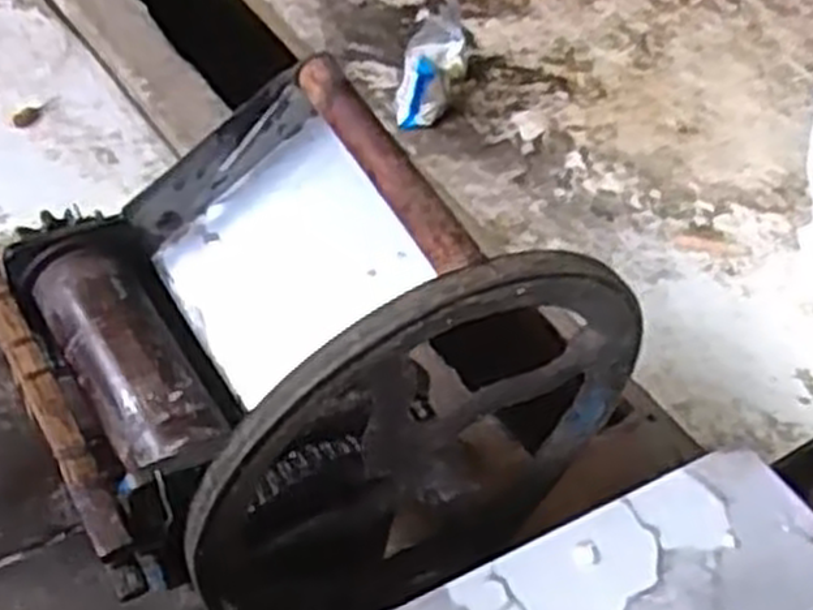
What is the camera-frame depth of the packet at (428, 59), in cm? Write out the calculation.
Edge pixels: (448, 4), (420, 130)
Real size across the view ≈ 13.1 cm
Apparent size = √((448 − 420)² + (130 − 4)²) = 129 px
Focal length ≈ 1030 px
Depth = focal length × real size ÷ apparent size = 1030 × 13.1 ÷ 129 = 104.6 cm
